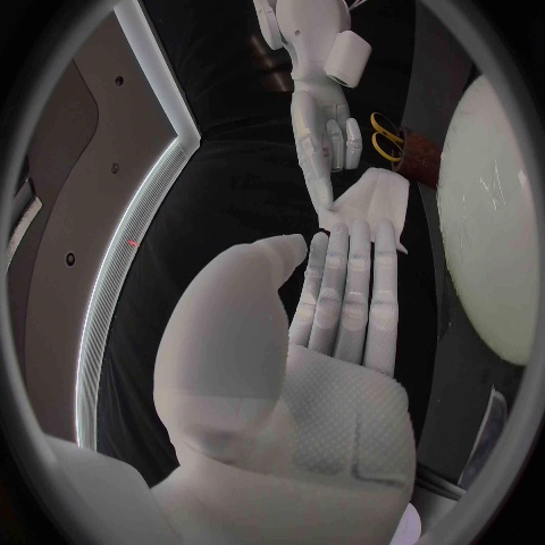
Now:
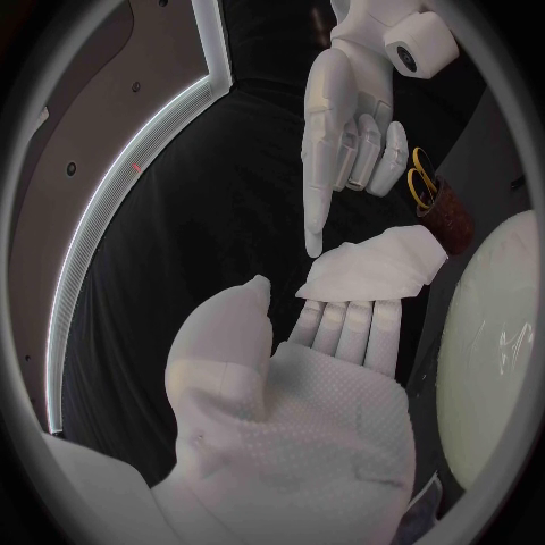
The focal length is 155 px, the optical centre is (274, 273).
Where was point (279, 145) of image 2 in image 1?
[257, 175]
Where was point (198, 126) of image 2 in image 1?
[179, 186]
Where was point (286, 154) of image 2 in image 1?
[265, 180]
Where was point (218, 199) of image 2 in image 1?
[214, 244]
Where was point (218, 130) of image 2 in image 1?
[199, 182]
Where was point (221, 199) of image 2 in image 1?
[217, 243]
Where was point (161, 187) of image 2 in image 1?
[159, 253]
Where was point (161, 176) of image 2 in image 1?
[157, 242]
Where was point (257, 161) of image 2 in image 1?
[241, 197]
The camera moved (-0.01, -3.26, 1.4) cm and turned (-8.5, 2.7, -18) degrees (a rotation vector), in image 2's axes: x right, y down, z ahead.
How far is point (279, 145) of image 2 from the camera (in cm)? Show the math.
Same point in image 1: (257, 175)
Lens distortion: too large to triangulate
Depth ≈ 74.3 cm
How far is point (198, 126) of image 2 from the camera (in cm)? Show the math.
Same point in image 1: (179, 186)
Lens distortion: too large to triangulate
Depth ≈ 87.7 cm
